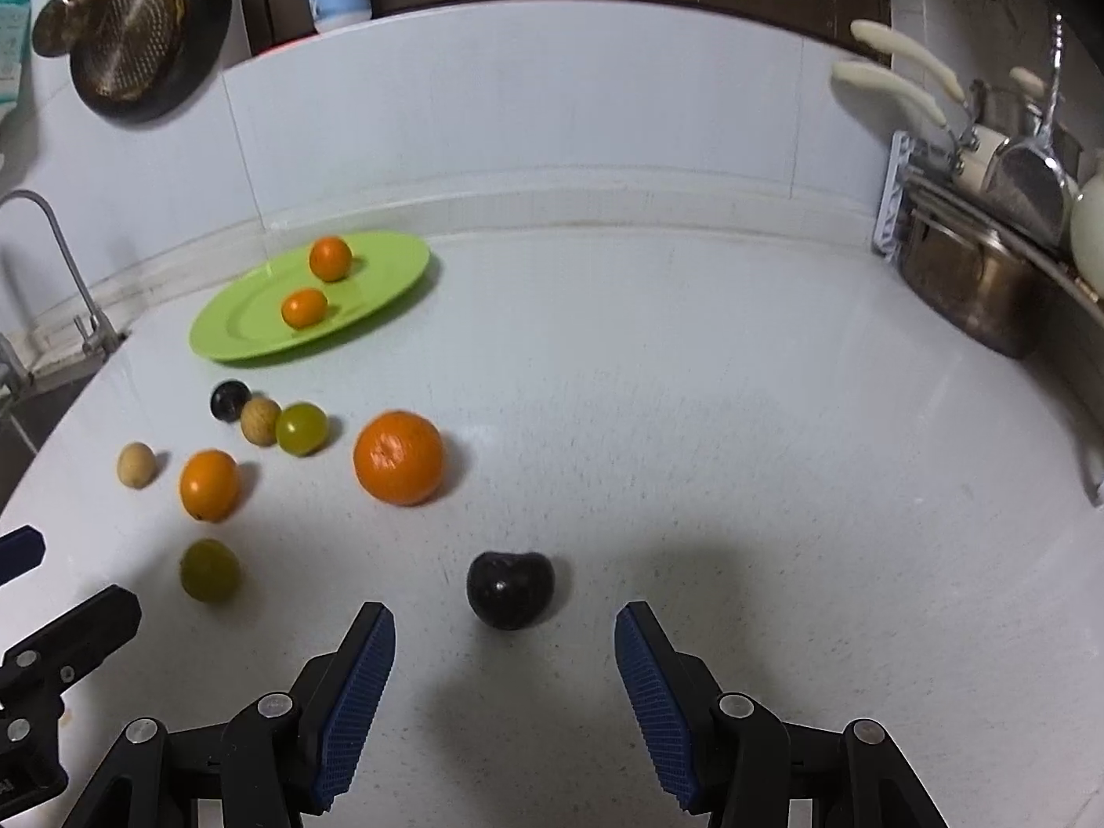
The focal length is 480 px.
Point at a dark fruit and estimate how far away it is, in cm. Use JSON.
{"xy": [508, 587], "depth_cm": 15.5}
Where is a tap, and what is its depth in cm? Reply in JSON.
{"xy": [103, 340], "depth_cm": 40.5}
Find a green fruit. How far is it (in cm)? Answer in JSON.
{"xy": [299, 425], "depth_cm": 22.8}
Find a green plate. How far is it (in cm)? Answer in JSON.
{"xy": [238, 326], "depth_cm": 35.2}
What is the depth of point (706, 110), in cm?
33.7
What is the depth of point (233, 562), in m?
0.182
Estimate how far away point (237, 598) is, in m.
0.185
